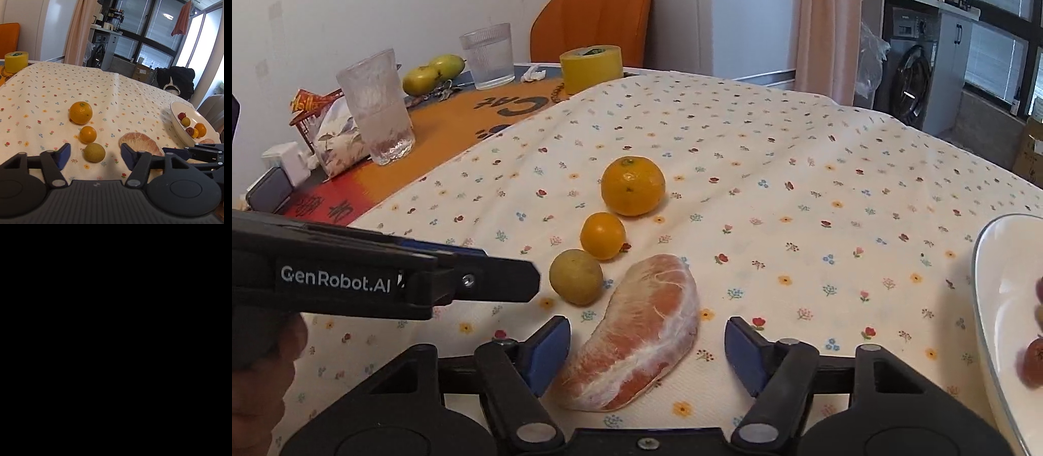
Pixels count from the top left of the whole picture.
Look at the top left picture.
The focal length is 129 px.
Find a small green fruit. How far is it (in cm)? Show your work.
Pixel: (94, 152)
Edges: (83, 152), (105, 152)
Size in the image = 105 - 83 = 22 px
Actual size ≈ 2.9 cm
Distance from the camera = focal length * actual size / size in the image = 129 * 2.9 / 22 = 17.0 cm
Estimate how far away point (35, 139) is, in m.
0.156
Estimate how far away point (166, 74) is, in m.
1.057
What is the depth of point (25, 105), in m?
0.194
